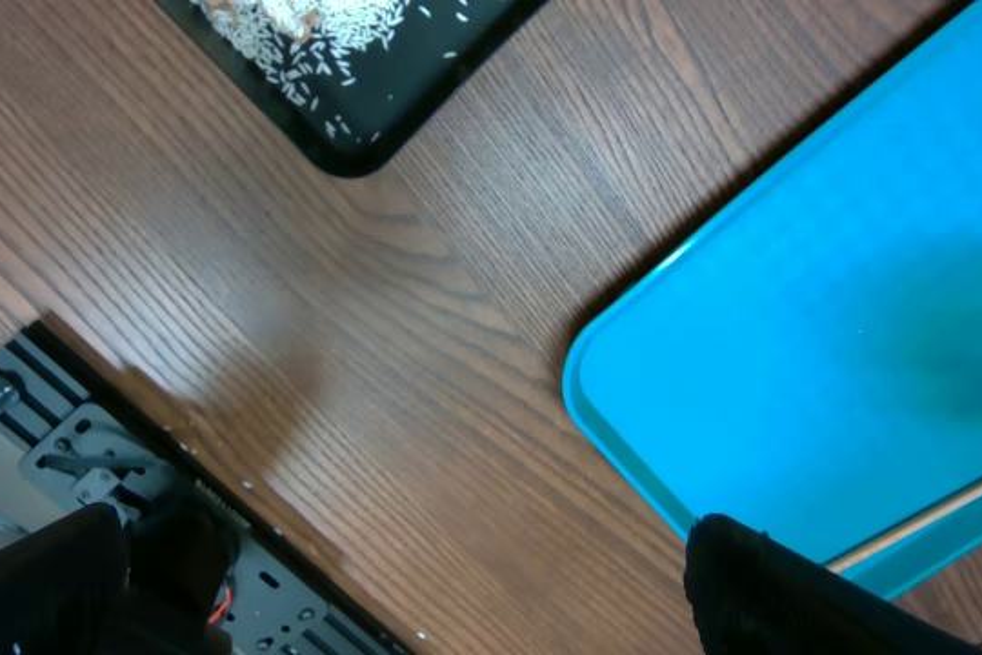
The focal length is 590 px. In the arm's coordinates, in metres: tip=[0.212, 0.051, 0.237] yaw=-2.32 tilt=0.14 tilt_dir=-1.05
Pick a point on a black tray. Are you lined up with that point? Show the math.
Black tray: pixel (404, 73)
Spot straight below the gripper: (390, 249)
Gap right in the picture ≈ 0.007 m
Gap up in the picture ≈ 0.091 m
Picture right, in the arm's axes = (cos(yaw), sin(yaw)) = (cos(-2.32), sin(-2.32)) = (-0.681, -0.732)
Picture up, in the arm's axes = (-sin(yaw), cos(yaw)) = (0.732, -0.681)
Move = gap right × picture right + gap up × picture up = 0.007 × (-0.681, -0.732) + 0.091 × (0.732, -0.681) = (0.062, -0.067) m
New position = tip + move = (0.212, 0.051) + (0.062, -0.067) = (0.274, -0.016) m
Distance to move = √(0.062² + (-0.067)²) = 0.091 m
Lined up (within 0.02 m)? 0.091 ≥ 0.02, so no
